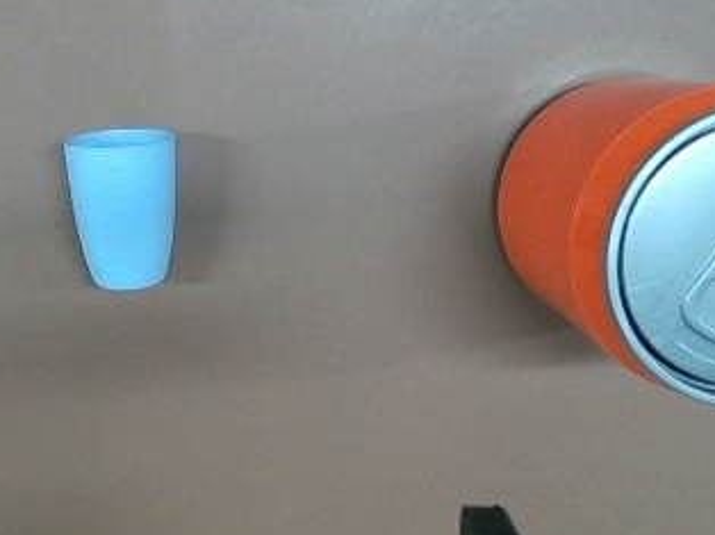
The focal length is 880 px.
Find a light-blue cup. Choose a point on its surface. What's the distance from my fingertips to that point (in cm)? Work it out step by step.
Where the fingertips would meet: at (202, 522), depth ≈ 16.4 cm
Light-blue cup: at (121, 169), depth ≈ 60.2 cm
Forward = object depth - fingertip depth = 60.2 - 16.4 = 43.8 cm
Right of the fingertips ≈ -8.4 cm
Down from the fingertips ≈ -8.2 cm
Total distance = √(forward² + right² + down²) = √(43.8² + (-8.4)² + (-8.2)²) = 45.3 cm
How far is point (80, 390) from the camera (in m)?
0.700
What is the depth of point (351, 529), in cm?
71.3
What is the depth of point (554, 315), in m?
0.682
